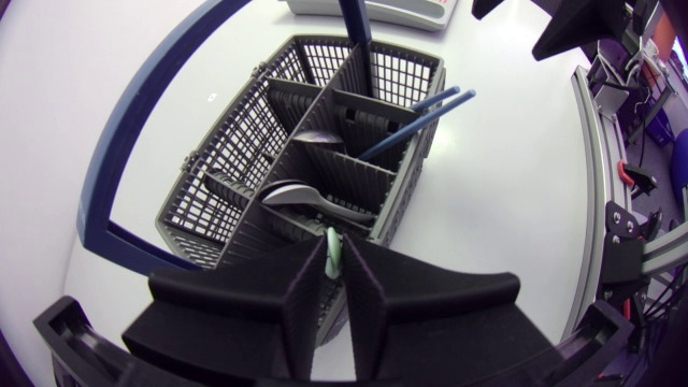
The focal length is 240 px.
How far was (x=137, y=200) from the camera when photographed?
0.323 m

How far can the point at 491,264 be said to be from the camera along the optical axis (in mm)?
195

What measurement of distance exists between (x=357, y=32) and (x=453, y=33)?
0.968 ft

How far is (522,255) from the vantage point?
18.9cm

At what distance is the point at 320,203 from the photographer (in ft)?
0.523

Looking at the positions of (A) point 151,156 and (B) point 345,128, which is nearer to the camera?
(B) point 345,128

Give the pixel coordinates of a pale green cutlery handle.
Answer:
(334,258)

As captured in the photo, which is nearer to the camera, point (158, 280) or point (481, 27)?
point (158, 280)

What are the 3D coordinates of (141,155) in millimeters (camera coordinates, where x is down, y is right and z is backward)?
(-39, -381, -371)

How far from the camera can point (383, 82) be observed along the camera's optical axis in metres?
0.233

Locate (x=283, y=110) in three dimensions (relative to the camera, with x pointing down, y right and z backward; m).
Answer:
(-0.061, -0.048, -0.220)

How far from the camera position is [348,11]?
156 mm

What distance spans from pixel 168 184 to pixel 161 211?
0.212 m

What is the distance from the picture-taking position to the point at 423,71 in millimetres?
183

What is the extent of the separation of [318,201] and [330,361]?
16.6 centimetres

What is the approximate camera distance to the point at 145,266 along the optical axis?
72 mm

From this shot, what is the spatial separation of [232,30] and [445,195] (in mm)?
605

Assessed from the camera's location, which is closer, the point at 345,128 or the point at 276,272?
the point at 276,272
